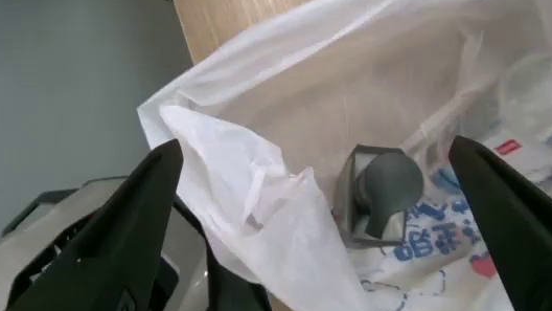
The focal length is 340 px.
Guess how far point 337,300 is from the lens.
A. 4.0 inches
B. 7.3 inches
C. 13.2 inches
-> B
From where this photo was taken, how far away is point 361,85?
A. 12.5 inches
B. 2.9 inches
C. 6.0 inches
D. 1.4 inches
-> A
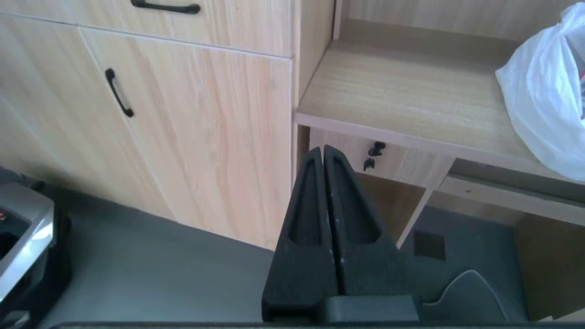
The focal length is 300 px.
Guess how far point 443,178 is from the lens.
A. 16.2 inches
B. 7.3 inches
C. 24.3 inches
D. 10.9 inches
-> C
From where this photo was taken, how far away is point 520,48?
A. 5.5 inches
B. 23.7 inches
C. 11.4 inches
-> B
